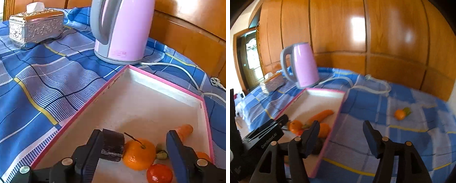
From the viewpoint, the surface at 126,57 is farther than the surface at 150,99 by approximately 88 millimetres.
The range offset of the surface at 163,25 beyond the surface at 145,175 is 327 millimetres.
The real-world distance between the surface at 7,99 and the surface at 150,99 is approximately 263 millimetres.
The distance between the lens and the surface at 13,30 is 364 millimetres.
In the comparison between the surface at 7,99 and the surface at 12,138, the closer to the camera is the surface at 12,138.
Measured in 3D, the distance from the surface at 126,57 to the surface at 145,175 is 286 millimetres.
